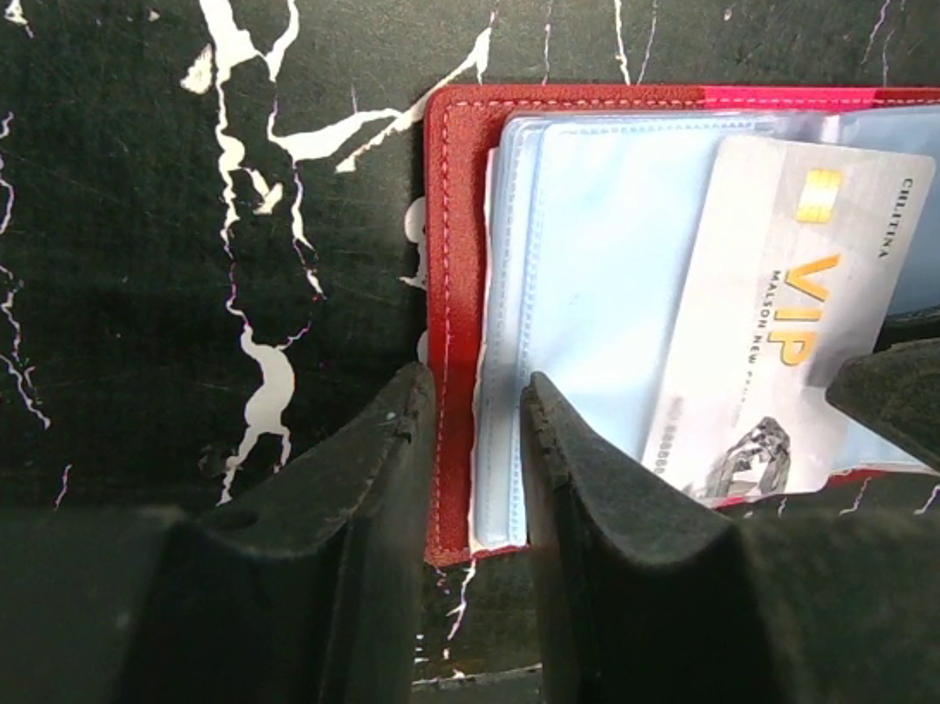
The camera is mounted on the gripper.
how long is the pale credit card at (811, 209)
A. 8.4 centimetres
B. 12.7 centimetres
A

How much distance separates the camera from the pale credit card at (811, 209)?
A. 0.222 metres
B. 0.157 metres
B

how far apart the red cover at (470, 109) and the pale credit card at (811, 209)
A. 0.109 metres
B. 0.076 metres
B

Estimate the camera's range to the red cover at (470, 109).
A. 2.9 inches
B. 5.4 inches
B

